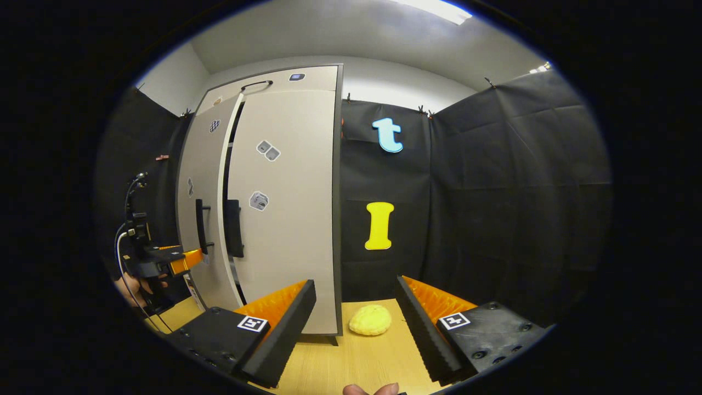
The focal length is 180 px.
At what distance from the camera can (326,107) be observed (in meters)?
0.39

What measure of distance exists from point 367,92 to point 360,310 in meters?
1.57

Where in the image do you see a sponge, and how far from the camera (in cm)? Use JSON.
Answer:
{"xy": [370, 320], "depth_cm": 52.2}

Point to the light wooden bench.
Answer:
(356,362)

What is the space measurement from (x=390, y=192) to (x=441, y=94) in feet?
5.76

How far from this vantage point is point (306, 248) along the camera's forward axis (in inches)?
14.90

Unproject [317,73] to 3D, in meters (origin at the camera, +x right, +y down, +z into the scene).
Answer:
(-0.110, -0.460, 0.408)

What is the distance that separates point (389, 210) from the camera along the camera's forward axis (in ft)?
3.45

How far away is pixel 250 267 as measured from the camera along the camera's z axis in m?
0.35

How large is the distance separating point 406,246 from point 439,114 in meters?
1.11

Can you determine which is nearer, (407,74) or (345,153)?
(345,153)

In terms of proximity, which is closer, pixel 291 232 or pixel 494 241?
pixel 291 232

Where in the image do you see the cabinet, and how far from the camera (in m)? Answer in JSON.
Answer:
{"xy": [285, 219], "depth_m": 0.369}

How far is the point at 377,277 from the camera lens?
3.326ft

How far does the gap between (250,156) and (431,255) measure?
1.16m

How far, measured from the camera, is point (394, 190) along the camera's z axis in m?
1.07

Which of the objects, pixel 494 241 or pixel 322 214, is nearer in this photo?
pixel 322 214

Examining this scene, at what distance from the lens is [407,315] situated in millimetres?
98

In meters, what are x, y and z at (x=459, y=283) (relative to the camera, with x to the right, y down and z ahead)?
(0.611, 0.529, 0.769)

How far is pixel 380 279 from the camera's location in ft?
3.34
